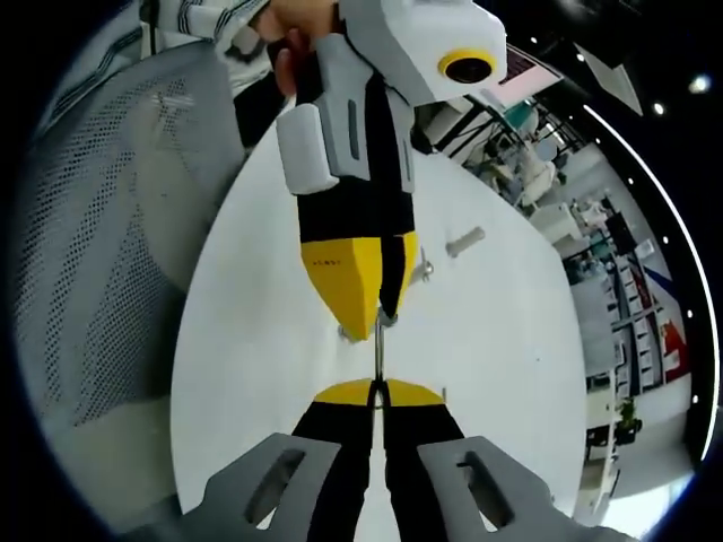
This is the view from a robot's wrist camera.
[request] I'm trying to figure out if the spot at (246,409) or the spot at (531,369) is closer to the camera. Which?
A. the spot at (246,409) B. the spot at (531,369)
[reply] A.
[request] For this image, determine the depth of the spot at (329,333).
A. 12 cm B. 21 cm
[reply] B.
[request] Out of the spot at (197,312) and the spot at (536,398), which is closer in?
A. the spot at (536,398) B. the spot at (197,312)
[reply] B.
